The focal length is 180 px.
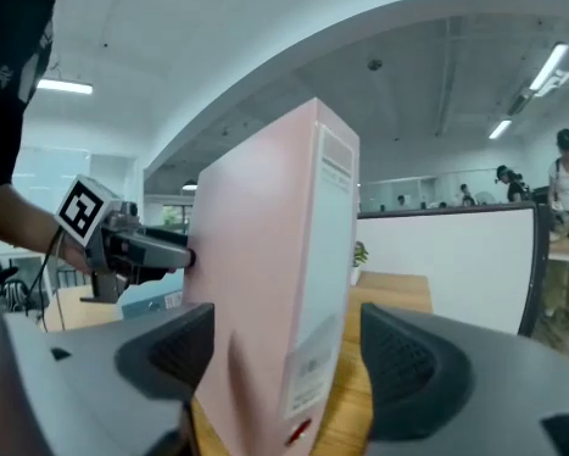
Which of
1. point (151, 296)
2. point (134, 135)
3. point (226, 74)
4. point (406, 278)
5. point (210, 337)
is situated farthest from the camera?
point (134, 135)

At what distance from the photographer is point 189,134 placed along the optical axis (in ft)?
6.70

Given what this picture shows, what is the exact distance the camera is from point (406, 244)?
630 millimetres

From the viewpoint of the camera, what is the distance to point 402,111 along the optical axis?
338.8 cm

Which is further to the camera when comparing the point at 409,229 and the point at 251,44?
the point at 251,44

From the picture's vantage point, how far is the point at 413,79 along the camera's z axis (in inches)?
91.73

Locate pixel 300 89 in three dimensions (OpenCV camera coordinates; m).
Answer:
(0.309, -2.680, 2.984)

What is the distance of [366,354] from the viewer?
7.9cm

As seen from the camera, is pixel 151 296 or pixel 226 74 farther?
pixel 226 74

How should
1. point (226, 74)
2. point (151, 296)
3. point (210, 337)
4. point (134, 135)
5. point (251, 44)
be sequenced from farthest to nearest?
point (134, 135) > point (226, 74) > point (251, 44) > point (151, 296) > point (210, 337)

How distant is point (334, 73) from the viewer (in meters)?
2.52

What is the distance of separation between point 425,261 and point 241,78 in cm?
170.6

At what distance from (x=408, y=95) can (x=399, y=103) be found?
0.31m

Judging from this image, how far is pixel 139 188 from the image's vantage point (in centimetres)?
297.2

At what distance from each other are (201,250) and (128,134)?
4.08 metres

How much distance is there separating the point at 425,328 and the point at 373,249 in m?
0.74

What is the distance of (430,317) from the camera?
58 mm

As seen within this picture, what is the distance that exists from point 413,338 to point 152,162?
12.622 ft

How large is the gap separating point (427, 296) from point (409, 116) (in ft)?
16.52

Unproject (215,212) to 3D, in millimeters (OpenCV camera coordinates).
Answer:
(-69, -15, 175)

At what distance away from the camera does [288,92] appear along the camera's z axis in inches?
120.35

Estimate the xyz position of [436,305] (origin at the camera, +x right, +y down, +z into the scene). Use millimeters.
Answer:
(579, 308, 560)

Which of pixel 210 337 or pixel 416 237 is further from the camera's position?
pixel 416 237
